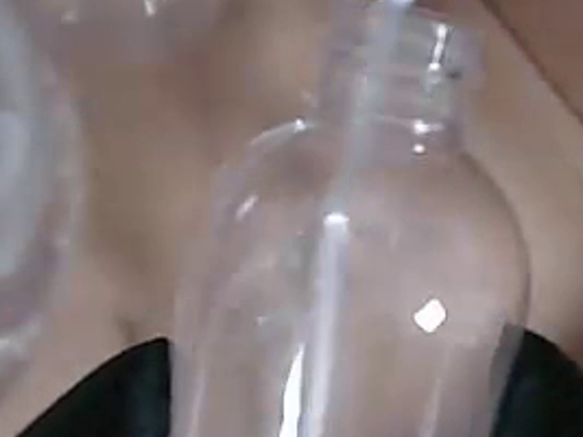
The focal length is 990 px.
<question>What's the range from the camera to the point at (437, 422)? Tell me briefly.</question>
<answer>The point at (437, 422) lies at roughly 13.0cm from the camera.</answer>
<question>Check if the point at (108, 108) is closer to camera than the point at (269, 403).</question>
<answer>No.</answer>
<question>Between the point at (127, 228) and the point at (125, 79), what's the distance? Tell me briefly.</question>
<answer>The direct distance between the point at (127, 228) and the point at (125, 79) works out to 2.4cm.</answer>
